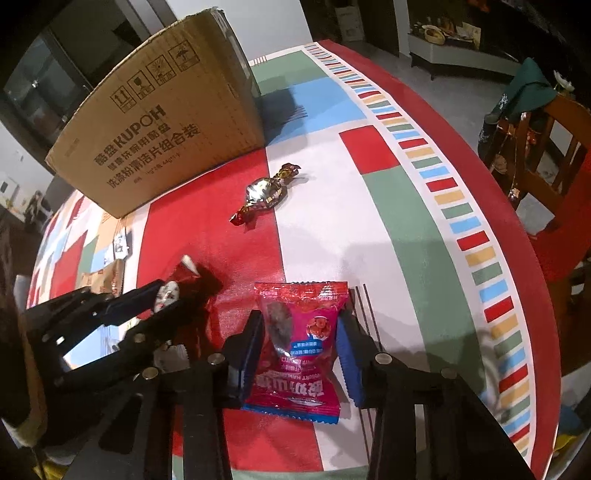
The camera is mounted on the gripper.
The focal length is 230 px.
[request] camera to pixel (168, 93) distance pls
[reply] 12.6 centimeters
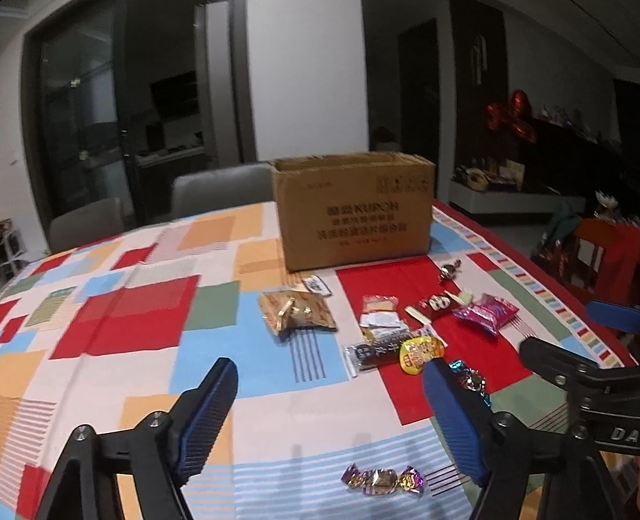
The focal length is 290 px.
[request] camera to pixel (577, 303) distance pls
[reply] 30.3 centimeters
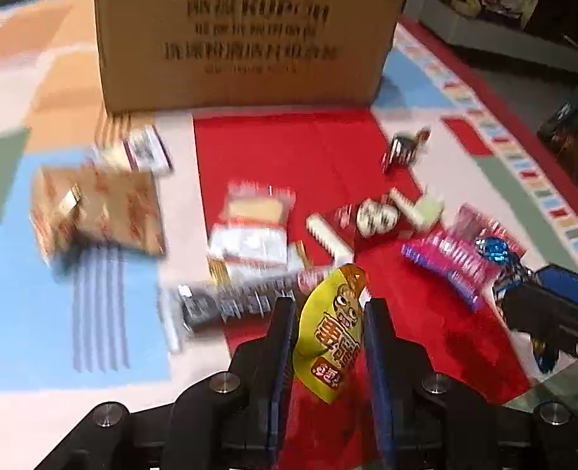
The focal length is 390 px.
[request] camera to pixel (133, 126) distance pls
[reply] 28.4 centimeters
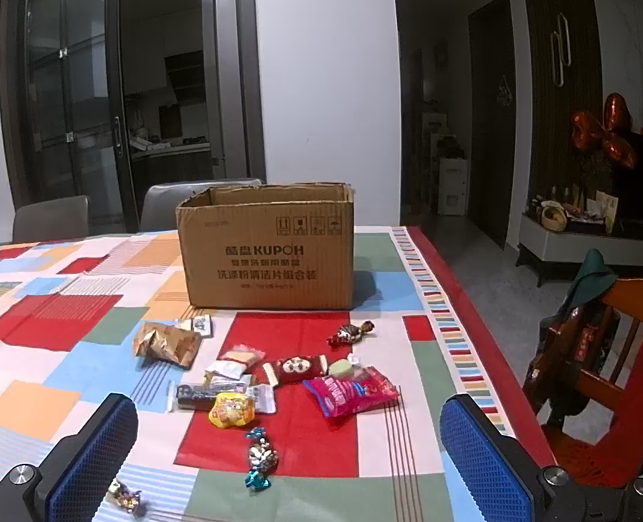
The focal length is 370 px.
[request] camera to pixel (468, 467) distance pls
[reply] 8.5 centimeters
